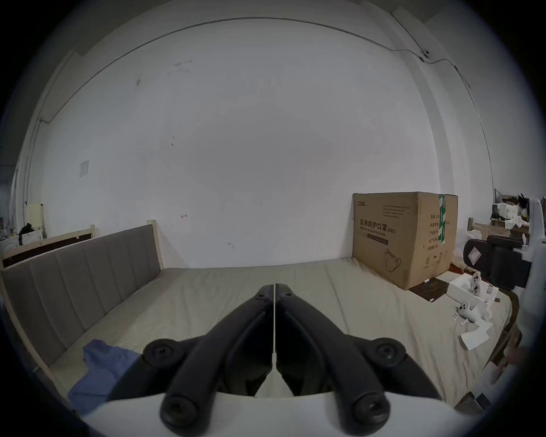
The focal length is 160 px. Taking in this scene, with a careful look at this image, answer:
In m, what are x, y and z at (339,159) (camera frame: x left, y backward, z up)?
(-0.492, -1.093, 0.445)

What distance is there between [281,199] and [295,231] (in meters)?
0.248

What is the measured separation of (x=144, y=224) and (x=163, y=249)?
25.8cm

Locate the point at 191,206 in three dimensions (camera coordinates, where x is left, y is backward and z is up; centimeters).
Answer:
(57.4, -103.8, 8.7)

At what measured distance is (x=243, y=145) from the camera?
40.33 inches

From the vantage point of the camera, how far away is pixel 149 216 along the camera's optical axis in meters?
1.009

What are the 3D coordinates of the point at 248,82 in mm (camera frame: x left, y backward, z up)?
(190, -957, 1073)

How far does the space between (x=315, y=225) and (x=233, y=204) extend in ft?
1.949

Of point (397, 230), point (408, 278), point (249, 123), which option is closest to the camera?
point (408, 278)

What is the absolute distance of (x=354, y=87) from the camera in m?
1.013

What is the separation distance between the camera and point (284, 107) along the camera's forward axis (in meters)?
1.011

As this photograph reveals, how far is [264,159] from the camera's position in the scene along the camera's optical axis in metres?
1.049

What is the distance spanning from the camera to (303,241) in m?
1.138

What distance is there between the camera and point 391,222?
2.441 ft

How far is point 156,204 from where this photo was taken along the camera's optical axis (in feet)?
3.304

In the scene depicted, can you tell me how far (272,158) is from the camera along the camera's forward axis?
1.053 metres

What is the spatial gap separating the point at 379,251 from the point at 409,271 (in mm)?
274

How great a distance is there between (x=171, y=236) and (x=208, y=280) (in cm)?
46.1

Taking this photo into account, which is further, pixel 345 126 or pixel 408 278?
pixel 345 126

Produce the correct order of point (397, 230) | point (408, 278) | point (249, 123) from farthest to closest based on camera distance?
point (249, 123) > point (397, 230) > point (408, 278)

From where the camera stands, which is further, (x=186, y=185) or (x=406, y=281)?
(x=186, y=185)

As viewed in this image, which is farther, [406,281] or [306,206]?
[306,206]

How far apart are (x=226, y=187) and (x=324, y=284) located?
854mm
